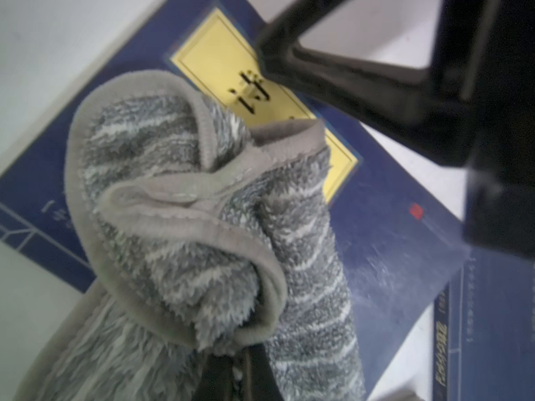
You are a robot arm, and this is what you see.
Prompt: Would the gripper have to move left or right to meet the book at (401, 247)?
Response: right

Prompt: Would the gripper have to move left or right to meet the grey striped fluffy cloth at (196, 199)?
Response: left

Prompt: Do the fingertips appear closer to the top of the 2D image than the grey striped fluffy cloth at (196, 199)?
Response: no

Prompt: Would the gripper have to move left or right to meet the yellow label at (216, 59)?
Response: left

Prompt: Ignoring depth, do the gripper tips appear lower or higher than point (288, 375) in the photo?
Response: higher

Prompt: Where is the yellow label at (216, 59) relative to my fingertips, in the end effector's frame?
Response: 0.011 m to the left, 0.095 m up and 0.053 m forward

